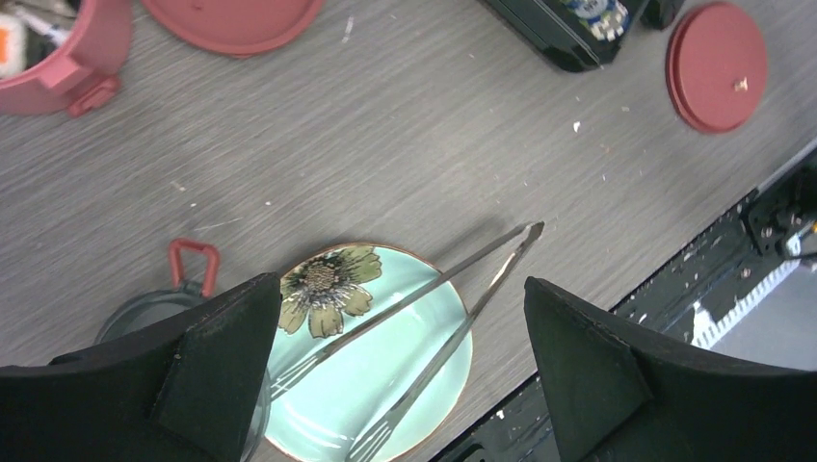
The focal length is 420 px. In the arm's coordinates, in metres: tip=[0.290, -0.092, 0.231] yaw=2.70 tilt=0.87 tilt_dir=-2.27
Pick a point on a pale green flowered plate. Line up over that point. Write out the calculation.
Pale green flowered plate: at (350, 281)
Where the gripper would land: (335, 247)
Gap right in the picture ~ 0.015 m
Gap up in the picture ~ -0.031 m
Picture right, in the arm's axes = (cos(yaw), sin(yaw)) = (cos(2.70), sin(2.70)) = (-0.904, 0.427)
Picture up, in the arm's axes = (-sin(yaw), cos(yaw)) = (-0.427, -0.904)
Move = gap right * picture right + gap up * picture up = 0.015 * (-0.904, 0.427) + (-0.031) * (-0.427, -0.904) = (0.000, 0.034) m
Goal = tip + move = (0.290, -0.092) + (0.000, 0.034) = (0.290, -0.058) m
Length of the move = sqrt(0.000**2 + 0.034**2) = 0.034 m
Lined up to begin with (within 0.02 m)? 0.034 >= 0.02, so no
